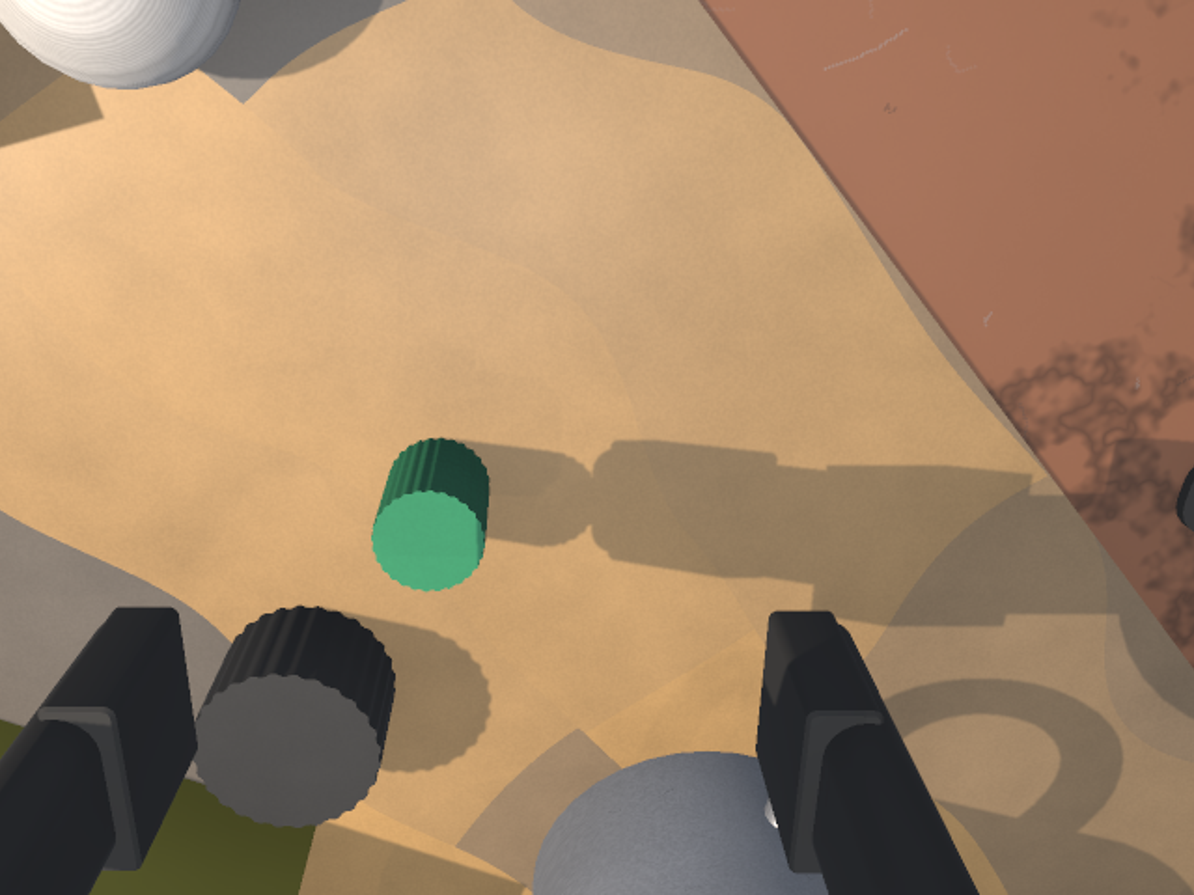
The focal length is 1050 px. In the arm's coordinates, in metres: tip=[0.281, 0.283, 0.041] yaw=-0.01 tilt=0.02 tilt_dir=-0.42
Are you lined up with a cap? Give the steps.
Cap: pixel (433, 515)
Going straight down, the gripper lands at: (494, 452)
Error right in the picture ≈ -0.011 m
Error up in the picture ≈ -0.002 m
Picture right, in the arm's axes = (cos(yaw), sin(yaw)) = (cos(-0.01), sin(-0.01)) = (1.000, -0.010)
Picture up, in the arm's axes = (-sin(yaw), cos(yaw)) = (0.010, 1.000)
Move = error right × picture right + error up × picture up = -0.011 × (1.000, -0.010) + (-0.002) × (0.010, 1.000) = (-0.011, -0.002) m
Goal = tip + move = (0.281, 0.283) + (-0.011, -0.002) = (0.270, 0.281) m
Distance to move = √((-0.011)² + (-0.002)²) = 0.011 m
Lined up (within 0.02 m)? 0.011 < 0.02, so yes
